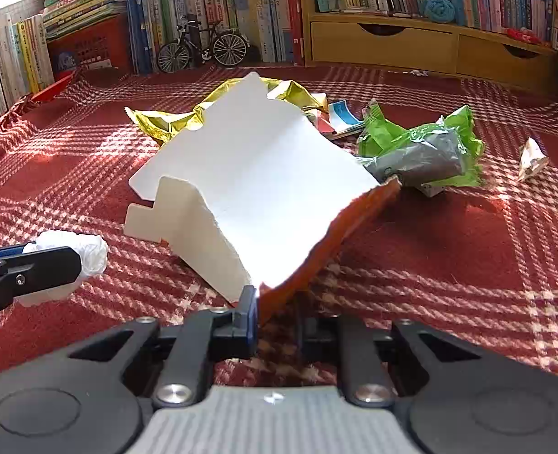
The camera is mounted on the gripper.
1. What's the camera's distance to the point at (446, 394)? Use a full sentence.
The estimated depth of the point at (446, 394) from the camera is 5.3 cm.
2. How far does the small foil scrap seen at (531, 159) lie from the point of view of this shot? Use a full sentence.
In this image, the depth of the small foil scrap seen at (531, 159) is roughly 22.3 cm.
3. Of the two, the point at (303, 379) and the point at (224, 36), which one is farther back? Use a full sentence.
Of the point at (303, 379) and the point at (224, 36), the one farther from the camera is the point at (224, 36).
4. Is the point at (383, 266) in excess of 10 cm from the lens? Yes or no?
Yes.
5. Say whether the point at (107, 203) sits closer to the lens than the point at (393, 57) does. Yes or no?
Yes.
